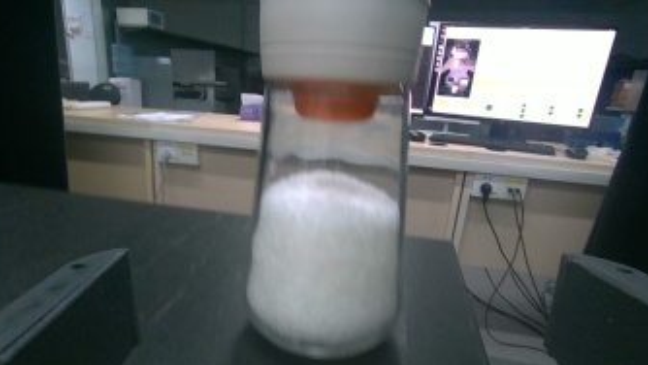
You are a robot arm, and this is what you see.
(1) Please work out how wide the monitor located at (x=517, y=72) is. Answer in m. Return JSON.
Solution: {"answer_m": 0.33}
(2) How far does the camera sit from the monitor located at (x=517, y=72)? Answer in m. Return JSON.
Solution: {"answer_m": 1.58}
